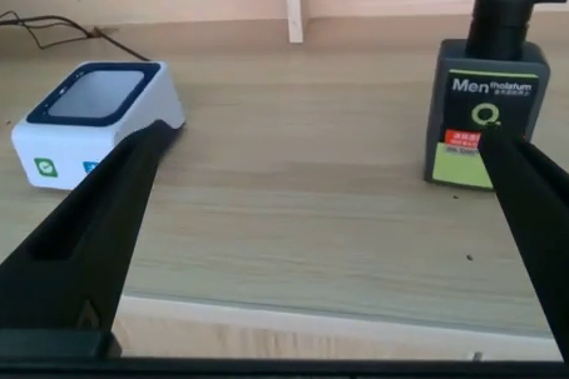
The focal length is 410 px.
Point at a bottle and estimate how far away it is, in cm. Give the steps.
Location: (493, 70)
Edges: (435, 72), (543, 97)
Size in pixels = √((543 − 435)² + (97 − 72)²) = 111 px
Physical size ≈ 6.6 cm
Distance from the camera = focal length × physical size / size in pixels = 410 × 6.6 / 111 = 24.4 cm
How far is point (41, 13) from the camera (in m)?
0.706
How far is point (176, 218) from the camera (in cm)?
31.2
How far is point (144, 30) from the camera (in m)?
0.636
